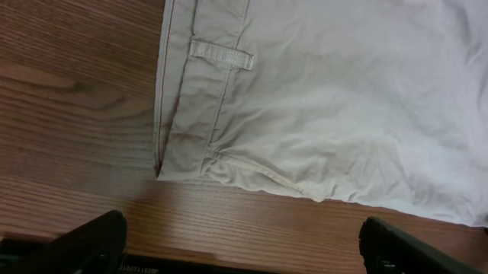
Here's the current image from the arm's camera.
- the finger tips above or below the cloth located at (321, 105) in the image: Below.
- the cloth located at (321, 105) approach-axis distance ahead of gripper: 166 mm.
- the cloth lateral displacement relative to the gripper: 76 mm right.
